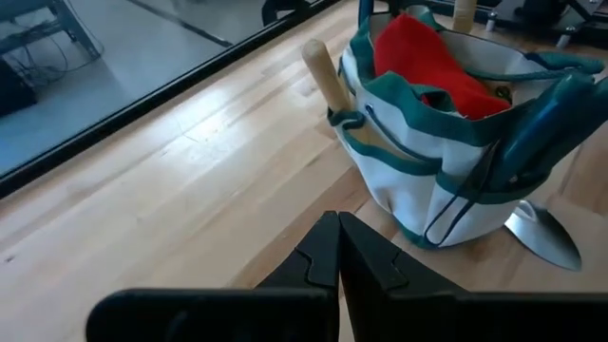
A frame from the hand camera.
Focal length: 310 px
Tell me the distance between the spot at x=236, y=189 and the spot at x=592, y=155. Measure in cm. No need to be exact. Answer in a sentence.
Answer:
I get 40 cm.
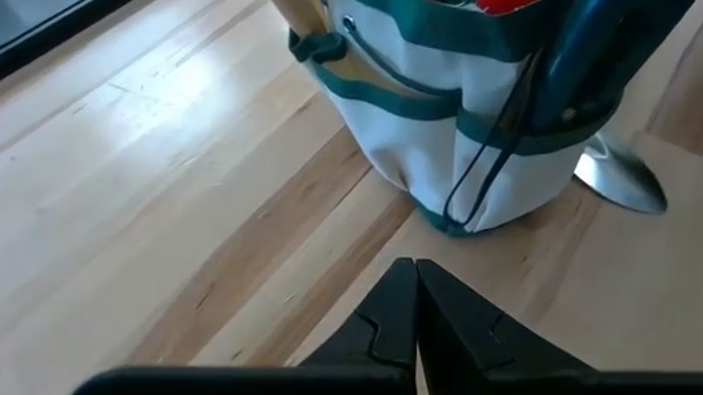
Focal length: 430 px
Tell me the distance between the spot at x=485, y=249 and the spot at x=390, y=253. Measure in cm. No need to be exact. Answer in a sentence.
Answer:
I get 6 cm.
